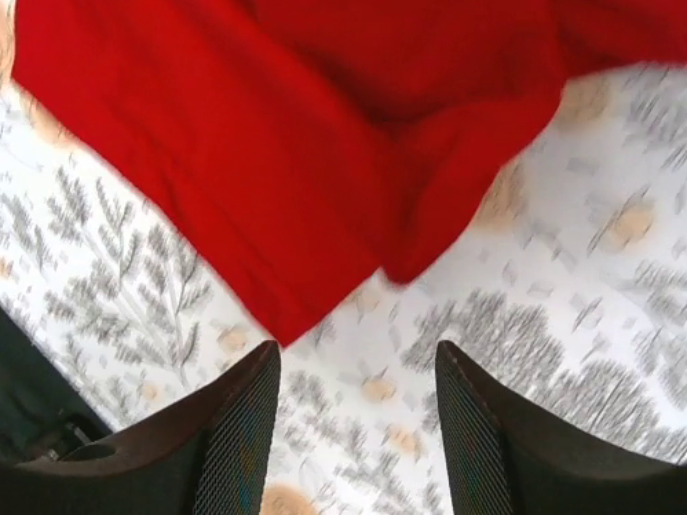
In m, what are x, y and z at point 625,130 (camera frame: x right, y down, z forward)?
(0.084, -0.038, 0.159)

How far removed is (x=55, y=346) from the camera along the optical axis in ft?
0.943

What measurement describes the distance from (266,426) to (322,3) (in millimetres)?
112

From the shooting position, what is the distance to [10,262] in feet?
0.892

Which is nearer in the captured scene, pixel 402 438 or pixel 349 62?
pixel 349 62

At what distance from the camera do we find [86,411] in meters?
0.302

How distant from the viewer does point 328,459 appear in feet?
0.835

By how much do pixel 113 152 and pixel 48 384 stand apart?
0.160m

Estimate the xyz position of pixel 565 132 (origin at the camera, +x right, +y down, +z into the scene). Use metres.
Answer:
(0.068, -0.038, 0.165)

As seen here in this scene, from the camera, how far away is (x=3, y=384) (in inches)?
12.50

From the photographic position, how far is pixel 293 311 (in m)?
0.219

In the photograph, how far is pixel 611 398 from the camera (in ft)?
0.638

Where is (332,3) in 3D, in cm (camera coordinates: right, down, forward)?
(-0.3, -6.9, 14.9)

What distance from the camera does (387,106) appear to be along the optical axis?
0.157 metres

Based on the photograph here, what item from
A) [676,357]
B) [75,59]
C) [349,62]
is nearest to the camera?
[349,62]

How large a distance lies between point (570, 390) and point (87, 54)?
21.8cm

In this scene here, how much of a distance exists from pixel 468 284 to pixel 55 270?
197 millimetres

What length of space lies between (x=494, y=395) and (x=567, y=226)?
95 mm

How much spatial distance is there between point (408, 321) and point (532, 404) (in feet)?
0.377

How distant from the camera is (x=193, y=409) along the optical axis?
0.095m

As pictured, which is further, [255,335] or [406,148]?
[255,335]

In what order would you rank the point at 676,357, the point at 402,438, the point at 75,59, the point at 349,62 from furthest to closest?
1. the point at 402,438
2. the point at 75,59
3. the point at 676,357
4. the point at 349,62

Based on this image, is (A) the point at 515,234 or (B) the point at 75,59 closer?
(A) the point at 515,234
